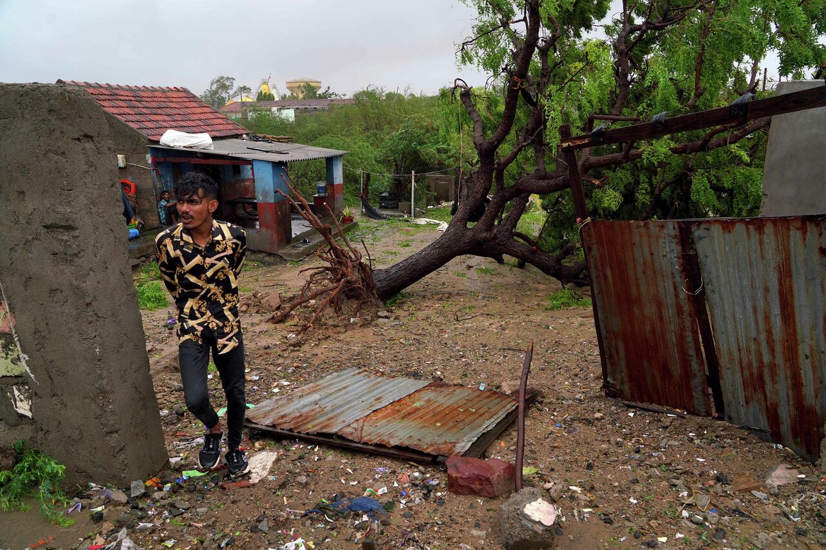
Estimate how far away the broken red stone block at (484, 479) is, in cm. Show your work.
Edges: (447, 474), (514, 479)
Actual size ≈ 38.2 cm
Size in the image = √((514 − 447)² + (479 − 474)²) = 67 px
Focal length ≈ 560 px
Distance from the camera = focal length × actual size ÷ size in the image = 560 × 38.2 ÷ 67 = 319.3 cm
